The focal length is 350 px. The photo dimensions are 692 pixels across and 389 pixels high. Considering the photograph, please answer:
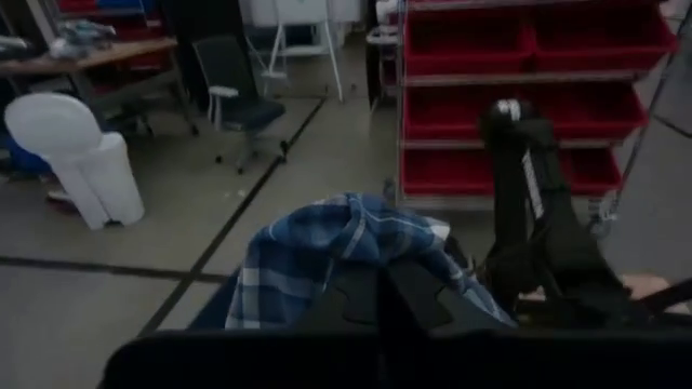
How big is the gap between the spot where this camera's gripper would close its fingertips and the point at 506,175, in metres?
0.549

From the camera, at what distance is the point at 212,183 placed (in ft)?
10.074

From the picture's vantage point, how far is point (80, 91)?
9.975 ft

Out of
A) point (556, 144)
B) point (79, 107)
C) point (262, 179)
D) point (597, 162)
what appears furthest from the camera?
point (262, 179)

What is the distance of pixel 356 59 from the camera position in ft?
17.991

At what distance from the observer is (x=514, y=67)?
178.4 centimetres

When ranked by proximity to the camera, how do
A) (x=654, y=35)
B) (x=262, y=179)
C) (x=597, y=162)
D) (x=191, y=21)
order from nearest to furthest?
(x=654, y=35)
(x=597, y=162)
(x=262, y=179)
(x=191, y=21)

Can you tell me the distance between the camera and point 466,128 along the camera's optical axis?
2.070 metres

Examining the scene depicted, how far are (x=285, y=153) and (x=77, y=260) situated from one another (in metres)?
1.903

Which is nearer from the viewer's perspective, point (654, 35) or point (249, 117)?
point (654, 35)

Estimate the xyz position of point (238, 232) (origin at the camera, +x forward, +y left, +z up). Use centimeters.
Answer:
(243.1, 76.6, -24.2)

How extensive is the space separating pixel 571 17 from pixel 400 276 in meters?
2.152

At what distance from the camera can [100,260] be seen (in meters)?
2.251

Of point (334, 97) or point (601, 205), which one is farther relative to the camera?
point (334, 97)

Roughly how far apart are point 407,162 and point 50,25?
150.20 inches

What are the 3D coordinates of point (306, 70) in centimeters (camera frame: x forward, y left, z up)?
(525.9, 63.5, 191.8)

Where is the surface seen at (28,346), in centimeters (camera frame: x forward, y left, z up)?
(171.3, 158.0, -73.2)

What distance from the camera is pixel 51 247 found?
2.404 meters

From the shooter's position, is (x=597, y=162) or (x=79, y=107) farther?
(x=79, y=107)

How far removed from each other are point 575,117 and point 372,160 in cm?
177.3

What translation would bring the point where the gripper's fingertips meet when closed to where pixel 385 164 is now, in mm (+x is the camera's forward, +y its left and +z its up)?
(3085, -324, 323)

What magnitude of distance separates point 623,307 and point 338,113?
4.252 metres

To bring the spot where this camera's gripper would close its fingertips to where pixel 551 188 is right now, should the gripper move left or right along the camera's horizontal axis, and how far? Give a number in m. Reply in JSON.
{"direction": "right", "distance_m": 0.276}

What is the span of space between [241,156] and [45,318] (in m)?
1.912

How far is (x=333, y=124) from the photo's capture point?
4143mm

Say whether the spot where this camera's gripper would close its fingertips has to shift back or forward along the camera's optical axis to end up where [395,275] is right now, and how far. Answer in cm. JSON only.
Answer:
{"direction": "back", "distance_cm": 2.5}

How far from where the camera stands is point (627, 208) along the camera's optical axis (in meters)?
2.351
